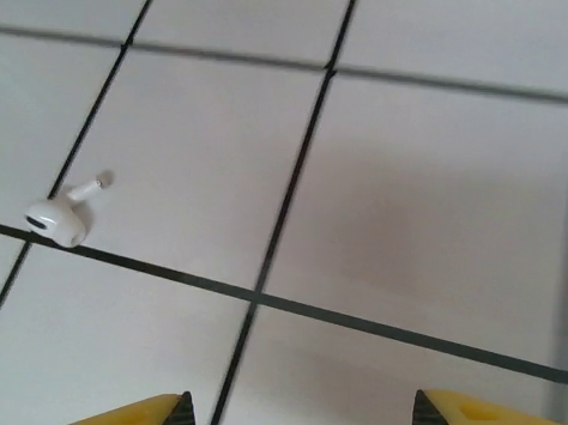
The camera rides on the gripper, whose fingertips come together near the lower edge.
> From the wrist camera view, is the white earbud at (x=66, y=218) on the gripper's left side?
yes
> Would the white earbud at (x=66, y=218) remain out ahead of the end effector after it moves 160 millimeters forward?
no
